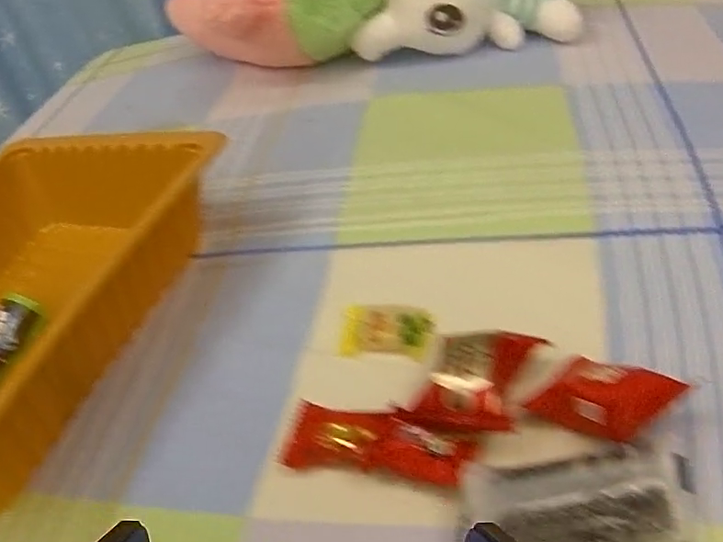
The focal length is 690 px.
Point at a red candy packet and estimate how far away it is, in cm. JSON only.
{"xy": [428, 457], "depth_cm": 26.5}
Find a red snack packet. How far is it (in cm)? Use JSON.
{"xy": [596, 400], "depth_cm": 24.8}
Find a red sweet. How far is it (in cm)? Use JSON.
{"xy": [326, 437], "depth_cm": 28.9}
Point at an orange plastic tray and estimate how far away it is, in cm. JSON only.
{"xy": [86, 225], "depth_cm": 48.3}
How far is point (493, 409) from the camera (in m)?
0.261
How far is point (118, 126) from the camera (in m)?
0.605
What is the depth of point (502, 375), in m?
0.281
